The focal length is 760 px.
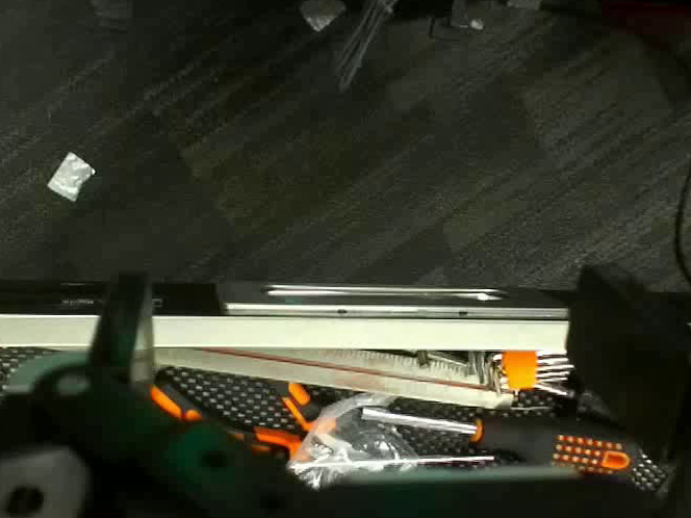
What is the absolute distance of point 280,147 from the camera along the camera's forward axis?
1.299 m

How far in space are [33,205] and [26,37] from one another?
0.267 m

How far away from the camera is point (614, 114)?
143.7 cm

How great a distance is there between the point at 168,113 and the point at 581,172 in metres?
0.746

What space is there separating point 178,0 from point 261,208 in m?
0.365

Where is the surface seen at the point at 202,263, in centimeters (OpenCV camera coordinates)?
(-24.6, 0.8, 129.3)

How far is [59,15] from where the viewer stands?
118.6cm

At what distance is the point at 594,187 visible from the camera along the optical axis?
145.7cm

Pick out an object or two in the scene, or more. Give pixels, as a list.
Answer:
- plastic bag (351, 437)
- orange-dotted screwdriver (554, 443)

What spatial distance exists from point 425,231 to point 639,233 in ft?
1.350

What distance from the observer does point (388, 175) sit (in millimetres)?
1358

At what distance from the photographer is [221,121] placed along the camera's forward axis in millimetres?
1268

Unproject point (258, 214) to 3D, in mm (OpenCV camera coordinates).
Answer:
(-150, -76, 1304)

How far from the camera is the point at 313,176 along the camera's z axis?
52.01 inches

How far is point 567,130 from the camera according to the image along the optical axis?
1423 mm
